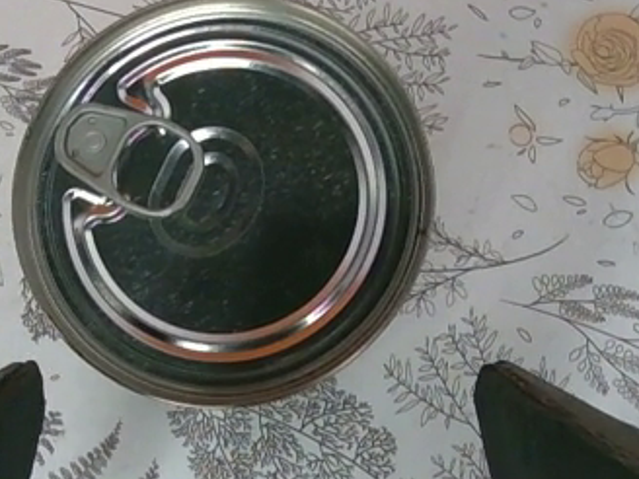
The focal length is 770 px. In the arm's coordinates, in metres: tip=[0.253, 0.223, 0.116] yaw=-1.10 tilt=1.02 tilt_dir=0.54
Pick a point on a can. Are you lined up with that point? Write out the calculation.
Can: at (225, 191)
Where the gripper would land if lowered straight down: (261, 378)
Error right in the image ≈ -0.008 m
Error up in the image ≈ 0.038 m
Image right, in the arm's axes = (cos(yaw), sin(yaw)) = (cos(-1.10), sin(-1.10)) = (0.454, -0.891)
Image up, in the arm's axes = (-sin(yaw), cos(yaw)) = (0.891, 0.454)
Move = error right × image right + error up × image up = -0.008 × (0.454, -0.891) + 0.038 × (0.891, 0.454) = (0.030, 0.024) m
Goal = tip + move = (0.253, 0.223) + (0.030, 0.024) = (0.283, 0.247) m
Length of the move = √(0.030² + 0.024²) = 0.038 m
Lined up (within 0.02 m)? 0.038 ≥ 0.02, so no
